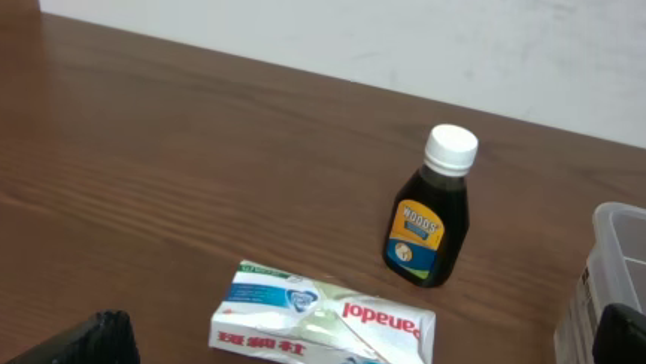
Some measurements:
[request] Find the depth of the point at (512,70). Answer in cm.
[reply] That's 55.9cm.
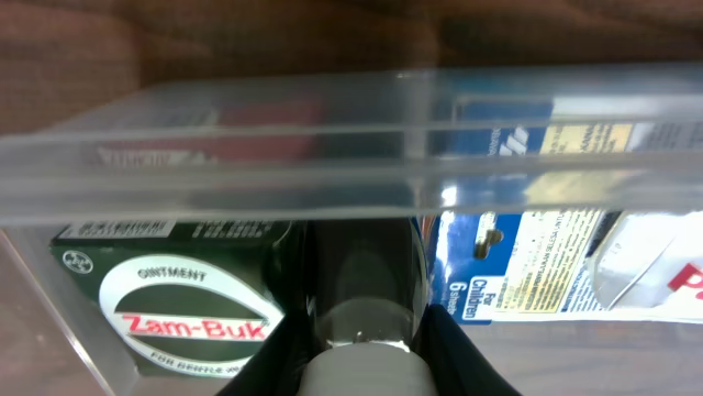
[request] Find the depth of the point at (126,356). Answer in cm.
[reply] That's 10.6cm.
